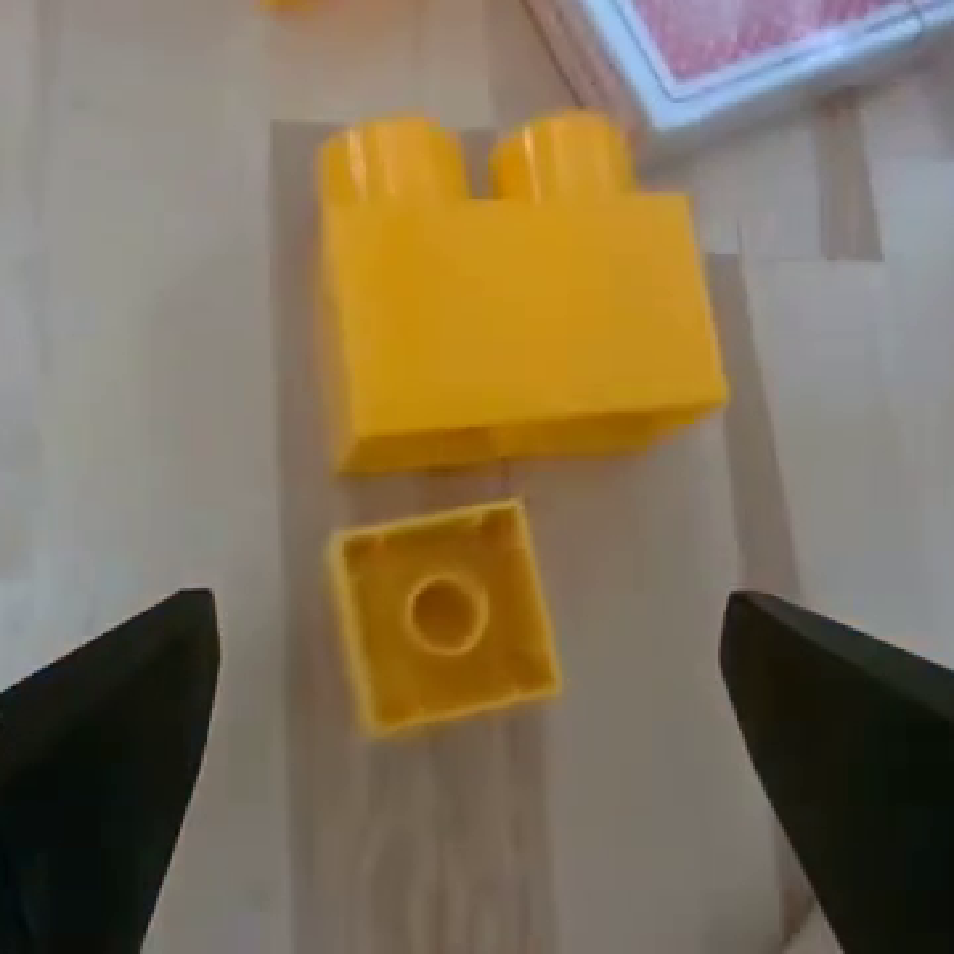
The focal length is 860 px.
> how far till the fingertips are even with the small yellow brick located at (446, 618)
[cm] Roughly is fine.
3 cm or so.
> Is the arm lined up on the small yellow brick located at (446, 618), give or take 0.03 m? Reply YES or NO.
YES.
